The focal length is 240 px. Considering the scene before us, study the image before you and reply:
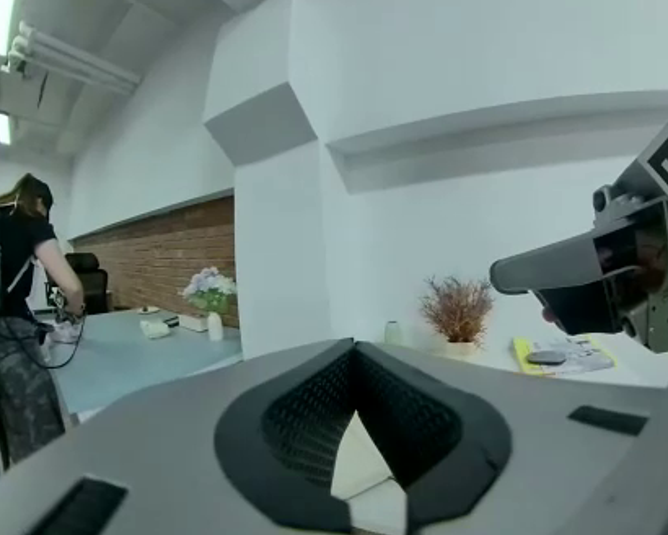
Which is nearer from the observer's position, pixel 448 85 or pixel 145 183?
pixel 448 85

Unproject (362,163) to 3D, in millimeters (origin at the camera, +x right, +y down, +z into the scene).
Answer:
(100, -371, 827)

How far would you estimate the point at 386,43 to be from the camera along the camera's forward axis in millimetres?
572

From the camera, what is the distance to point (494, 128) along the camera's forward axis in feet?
1.973

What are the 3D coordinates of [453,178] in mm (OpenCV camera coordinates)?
(382, -274, 691)

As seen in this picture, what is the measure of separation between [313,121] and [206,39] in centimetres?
132.7

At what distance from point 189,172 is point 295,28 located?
0.891 m

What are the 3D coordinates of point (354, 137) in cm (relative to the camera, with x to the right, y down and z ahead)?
(5.8, -39.8, 68.6)

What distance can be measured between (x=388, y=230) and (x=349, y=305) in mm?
285

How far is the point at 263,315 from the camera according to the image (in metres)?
0.865

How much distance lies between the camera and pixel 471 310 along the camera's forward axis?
60.7cm

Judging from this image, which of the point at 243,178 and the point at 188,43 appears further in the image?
the point at 188,43

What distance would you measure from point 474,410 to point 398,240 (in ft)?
2.562

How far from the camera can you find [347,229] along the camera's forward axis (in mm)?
847

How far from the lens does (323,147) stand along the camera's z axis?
2.357 ft

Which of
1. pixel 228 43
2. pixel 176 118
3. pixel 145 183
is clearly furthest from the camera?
pixel 145 183

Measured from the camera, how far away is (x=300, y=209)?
74.8cm

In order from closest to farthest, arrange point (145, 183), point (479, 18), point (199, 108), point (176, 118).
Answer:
point (479, 18), point (199, 108), point (176, 118), point (145, 183)

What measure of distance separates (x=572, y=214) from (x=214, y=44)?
195.6cm

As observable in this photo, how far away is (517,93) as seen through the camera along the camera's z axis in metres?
0.436

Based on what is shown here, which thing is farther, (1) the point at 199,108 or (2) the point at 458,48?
(1) the point at 199,108

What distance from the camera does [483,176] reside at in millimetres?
648

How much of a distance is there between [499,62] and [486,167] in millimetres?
319
